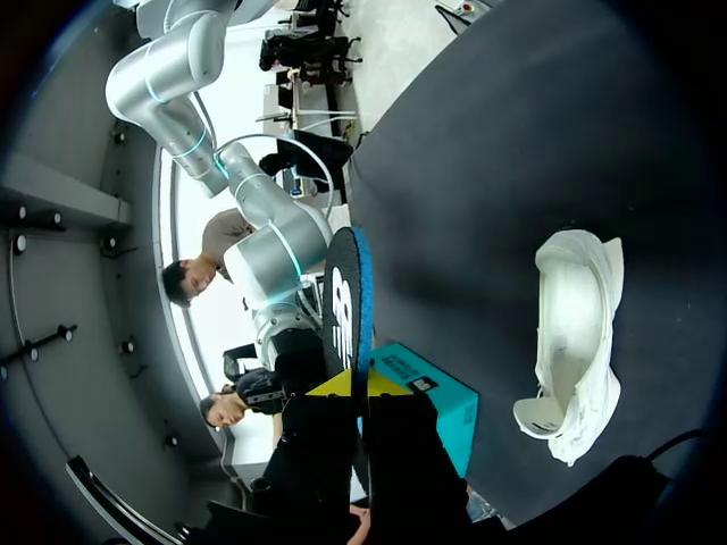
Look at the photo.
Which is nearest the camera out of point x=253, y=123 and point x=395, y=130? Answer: point x=395, y=130
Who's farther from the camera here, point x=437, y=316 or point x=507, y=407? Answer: point x=437, y=316
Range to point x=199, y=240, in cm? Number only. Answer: 254
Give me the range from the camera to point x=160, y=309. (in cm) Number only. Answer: 211
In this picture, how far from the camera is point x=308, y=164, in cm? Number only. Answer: 185
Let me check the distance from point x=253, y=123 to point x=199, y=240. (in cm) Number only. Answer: 176
